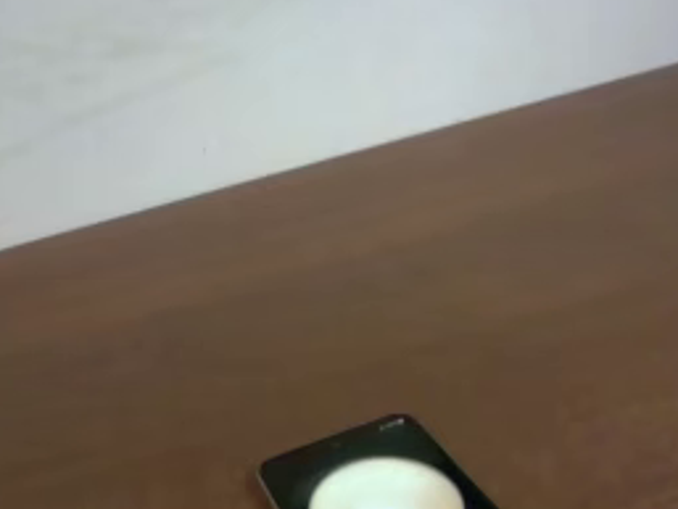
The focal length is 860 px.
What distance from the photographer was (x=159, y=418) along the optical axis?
0.404 m

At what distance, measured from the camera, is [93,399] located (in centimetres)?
42.2

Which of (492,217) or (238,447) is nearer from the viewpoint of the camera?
(238,447)

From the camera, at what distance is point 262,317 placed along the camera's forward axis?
474mm

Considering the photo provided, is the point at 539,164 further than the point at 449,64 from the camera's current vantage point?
No

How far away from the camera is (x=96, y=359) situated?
455mm

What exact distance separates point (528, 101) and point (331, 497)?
0.446m

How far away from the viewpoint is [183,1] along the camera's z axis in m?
0.574

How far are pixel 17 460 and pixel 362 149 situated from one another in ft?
1.229

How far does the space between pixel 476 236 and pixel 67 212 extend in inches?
11.08

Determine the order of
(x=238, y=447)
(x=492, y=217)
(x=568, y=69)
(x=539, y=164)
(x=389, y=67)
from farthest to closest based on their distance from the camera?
(x=568, y=69) > (x=389, y=67) > (x=539, y=164) > (x=492, y=217) > (x=238, y=447)

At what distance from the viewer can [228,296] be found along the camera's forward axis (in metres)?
0.499

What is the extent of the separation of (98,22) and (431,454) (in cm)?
36.6

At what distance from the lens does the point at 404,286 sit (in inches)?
19.27

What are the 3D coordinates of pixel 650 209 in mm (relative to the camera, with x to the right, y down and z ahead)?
(169, -24, 535)

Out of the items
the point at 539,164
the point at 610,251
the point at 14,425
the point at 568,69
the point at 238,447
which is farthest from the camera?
the point at 568,69

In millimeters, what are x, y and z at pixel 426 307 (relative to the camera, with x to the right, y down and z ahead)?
(42, 28, 468)

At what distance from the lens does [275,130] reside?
63.6 cm

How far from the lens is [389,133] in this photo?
0.671 metres

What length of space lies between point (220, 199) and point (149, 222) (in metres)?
0.056

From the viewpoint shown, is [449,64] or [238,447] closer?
[238,447]

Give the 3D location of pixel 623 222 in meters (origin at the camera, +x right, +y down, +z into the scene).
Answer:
(0.153, -0.016, 0.526)

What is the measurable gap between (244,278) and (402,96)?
0.721 feet
